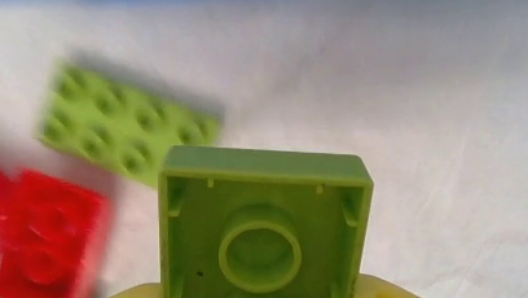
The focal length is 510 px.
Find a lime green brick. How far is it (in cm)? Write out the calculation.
Position in the image: (264, 227)
Endpoints: (163, 286), (352, 286)
Size in pixels = 352 - 163 = 189 px
Actual size ≈ 2.9 cm
Distance from the camera = focal length * actual size / size in pixels = 510 * 2.9 / 189 = 7.8 cm
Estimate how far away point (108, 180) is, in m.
0.196
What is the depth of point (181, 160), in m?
0.080
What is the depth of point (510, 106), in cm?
17.6
